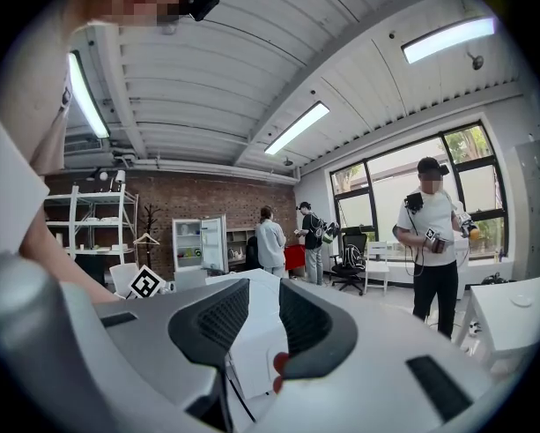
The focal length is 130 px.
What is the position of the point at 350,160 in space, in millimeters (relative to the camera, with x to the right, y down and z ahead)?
(1860, -1276, 2685)

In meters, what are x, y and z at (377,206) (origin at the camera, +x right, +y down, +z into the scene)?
(2.287, -0.196, 2.395)

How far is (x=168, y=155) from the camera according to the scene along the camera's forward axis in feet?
7.70

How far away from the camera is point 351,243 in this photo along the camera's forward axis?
2.38 metres

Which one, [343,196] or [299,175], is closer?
[343,196]

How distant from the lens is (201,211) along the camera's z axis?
263.3cm

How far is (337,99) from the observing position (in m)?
1.38

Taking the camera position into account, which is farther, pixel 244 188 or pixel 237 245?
pixel 244 188

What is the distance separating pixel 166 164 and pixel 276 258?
255.2 centimetres

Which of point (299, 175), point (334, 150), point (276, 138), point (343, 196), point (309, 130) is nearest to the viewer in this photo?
point (276, 138)

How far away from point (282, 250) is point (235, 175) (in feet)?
6.87

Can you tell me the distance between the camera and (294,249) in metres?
2.98

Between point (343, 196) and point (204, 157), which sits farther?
point (343, 196)

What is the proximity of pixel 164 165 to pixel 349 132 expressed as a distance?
3.62 m

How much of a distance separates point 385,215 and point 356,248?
1.01m

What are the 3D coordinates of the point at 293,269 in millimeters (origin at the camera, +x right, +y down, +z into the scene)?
(591, 1312, 3158)

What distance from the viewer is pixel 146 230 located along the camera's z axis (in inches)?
78.38

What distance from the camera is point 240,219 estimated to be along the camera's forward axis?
309.8 centimetres

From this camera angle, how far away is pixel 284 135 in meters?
1.74

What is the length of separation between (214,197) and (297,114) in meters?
2.29

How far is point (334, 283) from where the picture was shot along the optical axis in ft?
8.04

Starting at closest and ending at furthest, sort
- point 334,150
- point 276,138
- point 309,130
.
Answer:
point 276,138, point 309,130, point 334,150

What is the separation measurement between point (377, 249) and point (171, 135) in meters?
4.37
